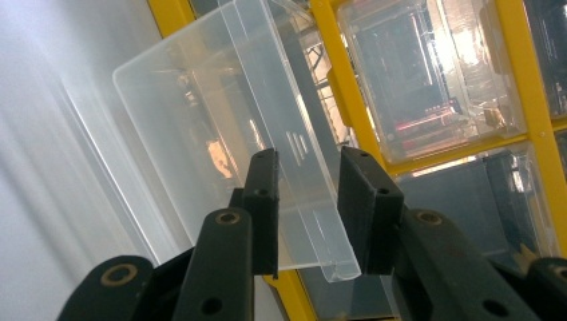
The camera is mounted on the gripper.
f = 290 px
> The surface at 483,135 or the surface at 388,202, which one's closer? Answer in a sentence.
Of the surface at 388,202 and the surface at 483,135, the shallower in depth is the surface at 388,202.
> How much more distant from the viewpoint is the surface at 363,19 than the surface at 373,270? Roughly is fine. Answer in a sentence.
In this image, the surface at 363,19 is behind the surface at 373,270 by roughly 11 cm.
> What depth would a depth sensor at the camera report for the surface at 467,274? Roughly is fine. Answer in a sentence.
Seen from the camera, the surface at 467,274 lies at a depth of 5 cm.
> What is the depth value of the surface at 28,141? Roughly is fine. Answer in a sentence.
The distance from the camera to the surface at 28,141 comes out to 12 cm.
